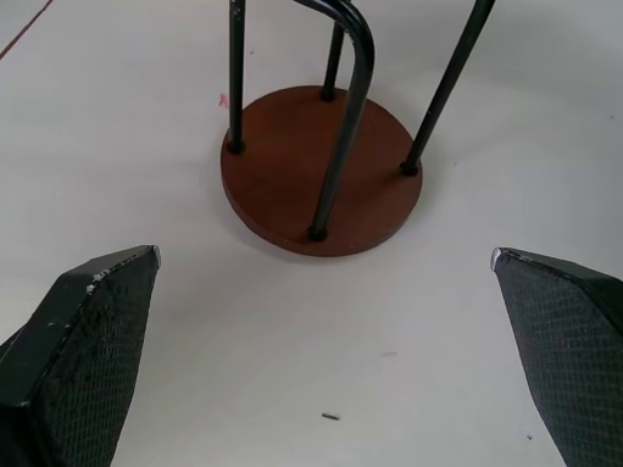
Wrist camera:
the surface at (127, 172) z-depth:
23.3cm
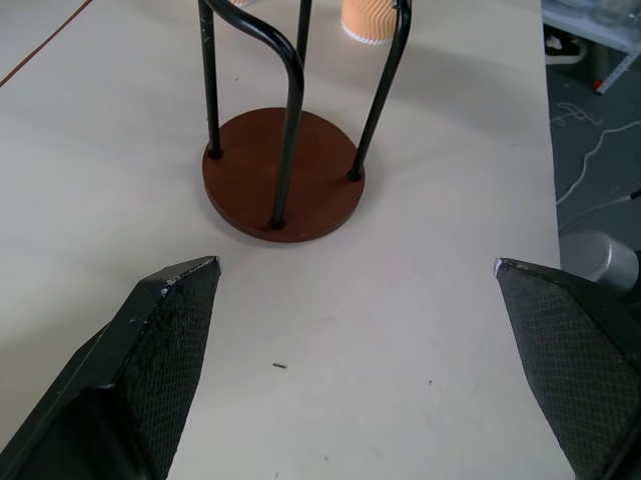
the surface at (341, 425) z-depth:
18.9cm
